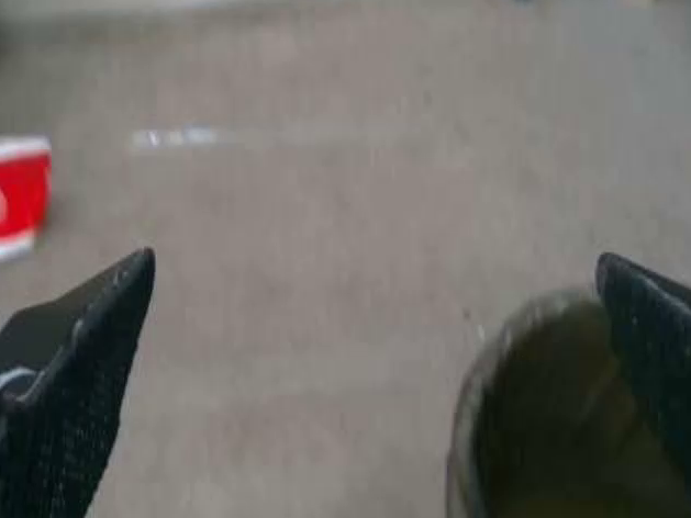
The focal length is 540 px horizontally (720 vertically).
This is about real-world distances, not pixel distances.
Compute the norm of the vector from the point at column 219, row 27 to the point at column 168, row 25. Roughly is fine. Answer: 11 cm
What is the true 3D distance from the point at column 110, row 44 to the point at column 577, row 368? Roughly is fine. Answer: 105 cm
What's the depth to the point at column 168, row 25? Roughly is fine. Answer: 114 cm
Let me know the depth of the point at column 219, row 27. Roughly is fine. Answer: 113 cm
